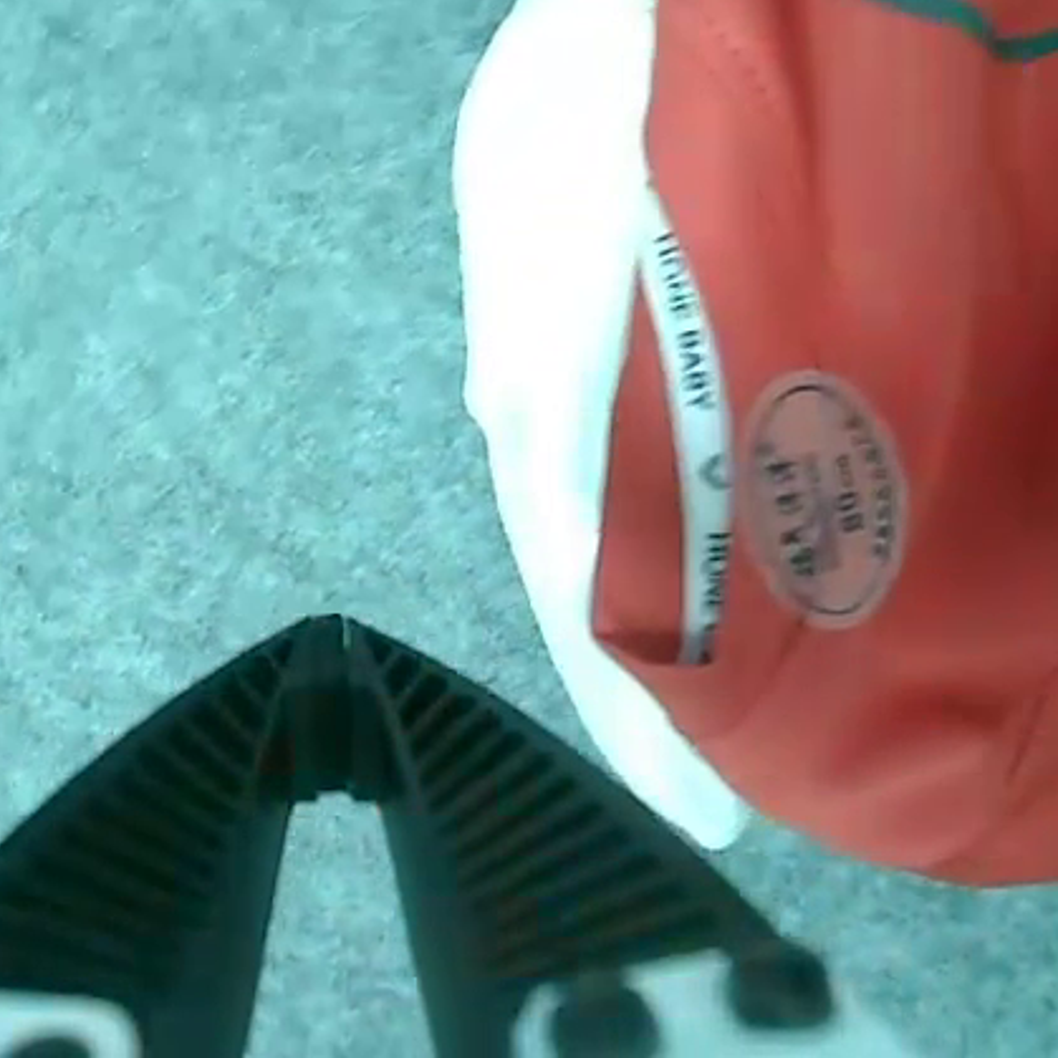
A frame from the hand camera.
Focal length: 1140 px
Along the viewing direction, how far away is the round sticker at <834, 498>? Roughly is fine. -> Maybe 16 cm.
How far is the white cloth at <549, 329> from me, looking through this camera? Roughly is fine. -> It's about 19 cm away.
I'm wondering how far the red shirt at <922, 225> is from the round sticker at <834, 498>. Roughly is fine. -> Straight line: 4 cm.
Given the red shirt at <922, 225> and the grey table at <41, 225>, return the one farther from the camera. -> the grey table
